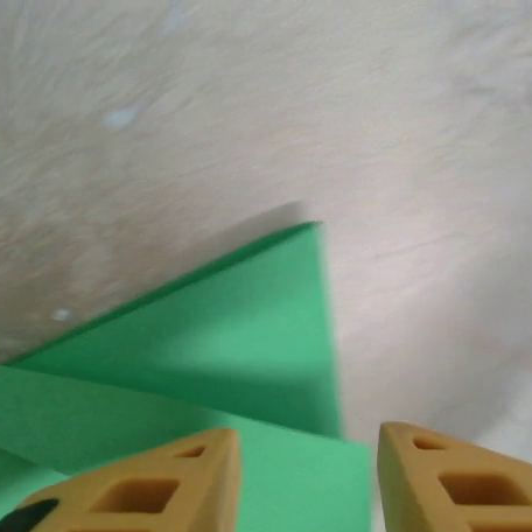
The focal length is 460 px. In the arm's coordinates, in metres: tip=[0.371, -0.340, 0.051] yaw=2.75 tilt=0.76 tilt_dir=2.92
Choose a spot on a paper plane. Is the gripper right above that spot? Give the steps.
Paper plane: at (223, 351)
Where the gripper would land: (234, 392)
Gap right in the image ≈ -0.001 m
Gap up in the image ≈ 0.011 m
Image right, in the arm's axes = (cos(yaw), sin(yaw)) = (cos(2.75), sin(2.75)) = (-0.924, 0.382)
Image up, in the arm's axes = (-sin(yaw), cos(yaw)) = (-0.382, -0.924)
Move = gap right × image right + gap up × image up = -0.001 × (-0.924, 0.382) + 0.011 × (-0.382, -0.924) = (-0.003, -0.011) m
Goal = tip + move = (0.371, -0.340) + (-0.003, -0.011) = (0.368, -0.351) m
Distance to move = √((-0.003)² + (-0.011)²) = 0.011 m
Lined up (within 0.02 m)? 0.011 < 0.02, so yes
